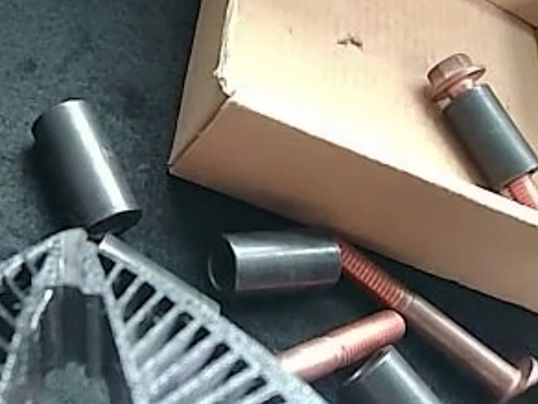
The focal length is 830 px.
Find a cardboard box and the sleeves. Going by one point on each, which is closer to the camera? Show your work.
Cardboard box: pixel (374, 47), depth ~ 29.4 cm
Sleeves: pixel (85, 166), depth ~ 19.8 cm
Depths: 19.8 < 29.4
Answer: sleeves
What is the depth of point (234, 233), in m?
0.21
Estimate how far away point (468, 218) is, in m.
0.22
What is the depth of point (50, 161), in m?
0.20
